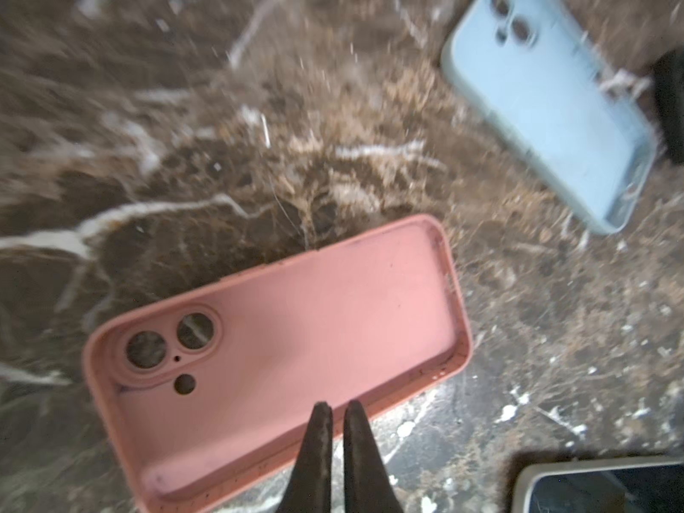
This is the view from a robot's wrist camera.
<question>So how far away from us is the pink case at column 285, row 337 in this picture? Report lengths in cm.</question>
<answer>12.5</answer>
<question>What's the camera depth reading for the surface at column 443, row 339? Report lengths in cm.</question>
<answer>14.9</answer>
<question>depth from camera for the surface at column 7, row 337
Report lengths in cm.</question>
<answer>9.7</answer>
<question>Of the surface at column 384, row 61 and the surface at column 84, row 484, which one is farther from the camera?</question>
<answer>surface at column 384, row 61</answer>
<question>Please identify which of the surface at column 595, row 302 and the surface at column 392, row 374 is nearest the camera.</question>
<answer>surface at column 392, row 374</answer>
